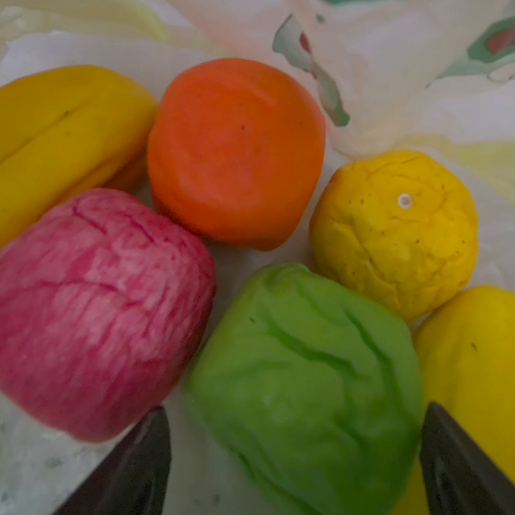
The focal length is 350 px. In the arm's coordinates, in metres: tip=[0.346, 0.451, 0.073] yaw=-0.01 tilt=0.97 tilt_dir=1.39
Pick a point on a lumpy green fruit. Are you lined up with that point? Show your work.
Lumpy green fruit: pixel (303, 380)
Spot straight below the gripper: (291, 424)
Gap right in the picture ≈ 0.004 m
Gap up in the picture ≈ 0.010 m
Picture right, in the arm's axes = (cos(yaw), sin(yaw)) = (cos(-0.01), sin(-0.01)) = (1.000, -0.010)
Picture up, in the arm's axes = (-sin(yaw), cos(yaw)) = (0.010, 1.000)
Move = gap right · picture right + gap up · picture up = 0.004 · (1.000, -0.010) + 0.010 · (0.010, 1.000) = (0.004, 0.010) m
Goal = tip + move = (0.346, 0.451) + (0.004, 0.010) = (0.350, 0.461) m
Distance to move = √(0.004² + 0.010²) = 0.011 m
Lined up (within 0.02 m)? 0.011 < 0.02, so yes
